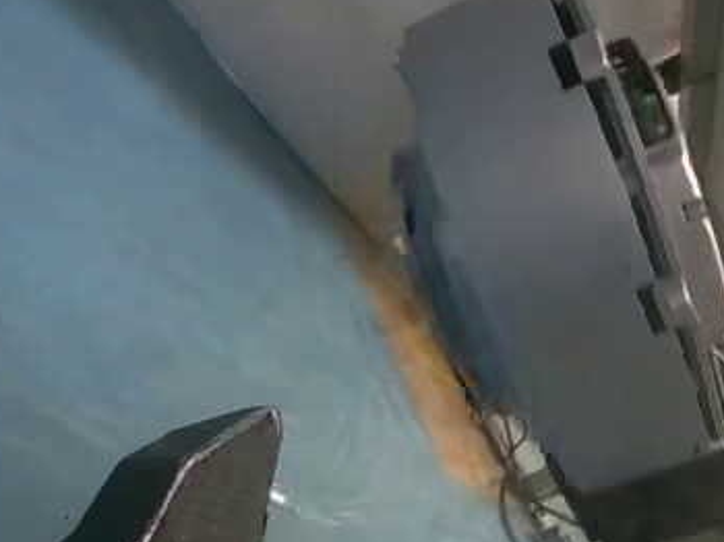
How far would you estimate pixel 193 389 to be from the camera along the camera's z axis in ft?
1.201

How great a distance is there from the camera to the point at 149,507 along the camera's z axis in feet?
0.237

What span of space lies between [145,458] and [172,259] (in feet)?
1.185

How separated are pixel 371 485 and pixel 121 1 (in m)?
0.378

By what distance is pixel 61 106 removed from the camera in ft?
1.353

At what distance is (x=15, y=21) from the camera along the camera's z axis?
41.8 centimetres

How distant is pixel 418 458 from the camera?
681 mm

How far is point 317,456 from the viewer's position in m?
0.469

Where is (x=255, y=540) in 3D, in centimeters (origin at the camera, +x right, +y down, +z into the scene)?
(-1.3, 3.3, 9.8)

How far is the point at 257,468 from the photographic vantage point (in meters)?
0.099

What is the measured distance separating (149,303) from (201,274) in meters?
0.082

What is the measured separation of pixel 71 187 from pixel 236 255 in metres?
0.172

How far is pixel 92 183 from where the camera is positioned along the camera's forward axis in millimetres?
395

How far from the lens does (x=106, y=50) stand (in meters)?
0.520

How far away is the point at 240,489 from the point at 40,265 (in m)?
0.243

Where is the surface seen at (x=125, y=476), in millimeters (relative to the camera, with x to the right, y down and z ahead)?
(-22, 19, 78)

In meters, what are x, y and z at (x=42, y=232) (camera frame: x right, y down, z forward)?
(-0.119, -0.013, 0.327)
